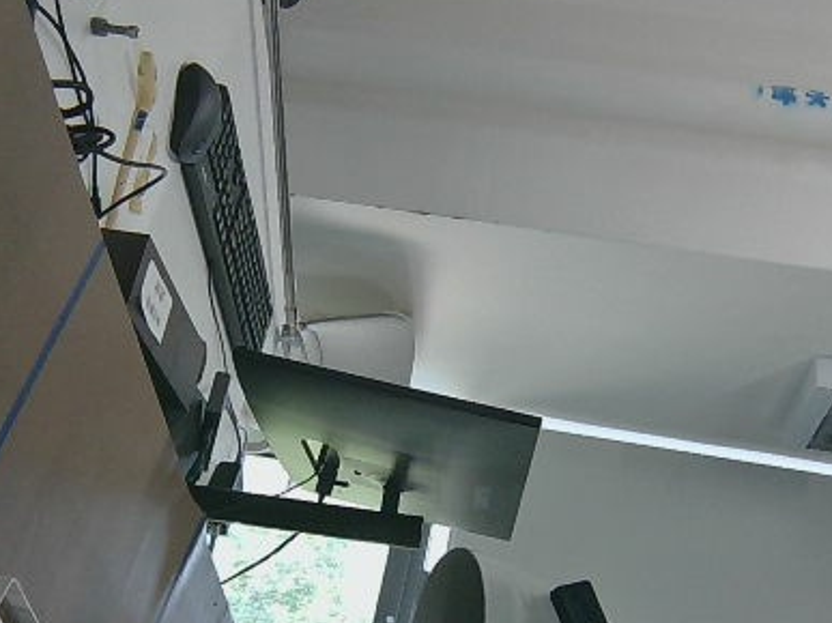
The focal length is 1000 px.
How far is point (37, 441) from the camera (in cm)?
68.8
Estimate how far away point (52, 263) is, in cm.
66.8
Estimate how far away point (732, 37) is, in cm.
253.2
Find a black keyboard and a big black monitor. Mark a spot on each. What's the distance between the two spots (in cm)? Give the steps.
Black keyboard: at (207, 151), depth ~ 117.0 cm
Big black monitor: at (403, 452), depth ~ 112.4 cm
Offset in the image plane ~ 42.0 cm
Depth offset = 117.0 - 112.4 = 4.6 cm
Distance = sqrt(offset in the image plane**2 + depth offset**2) = sqrt(42.0**2 + 4.6**2) = 42.3 cm
